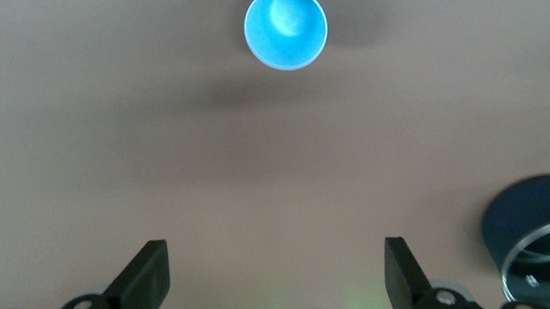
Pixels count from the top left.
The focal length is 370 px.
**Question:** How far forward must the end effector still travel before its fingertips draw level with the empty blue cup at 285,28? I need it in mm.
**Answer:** 265 mm

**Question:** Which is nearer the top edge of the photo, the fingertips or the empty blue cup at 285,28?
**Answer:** the empty blue cup at 285,28

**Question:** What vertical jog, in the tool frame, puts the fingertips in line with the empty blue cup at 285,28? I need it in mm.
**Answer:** 121 mm up

